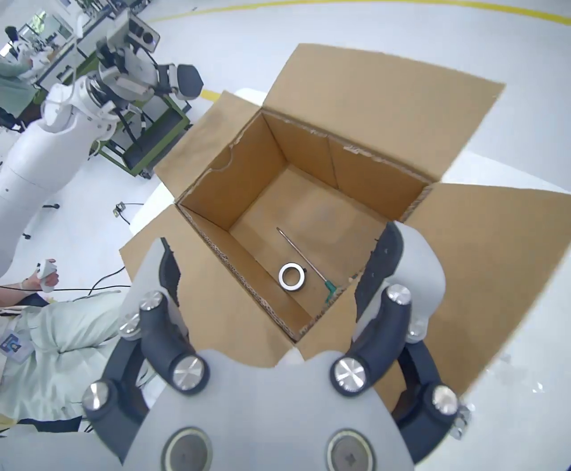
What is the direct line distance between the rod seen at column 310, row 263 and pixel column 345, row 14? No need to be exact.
~228 cm.

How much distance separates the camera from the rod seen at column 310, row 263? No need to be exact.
~40 cm.

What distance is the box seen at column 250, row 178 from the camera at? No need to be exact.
~45 cm.

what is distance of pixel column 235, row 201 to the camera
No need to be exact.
~46 cm.

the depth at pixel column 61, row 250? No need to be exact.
~172 cm.

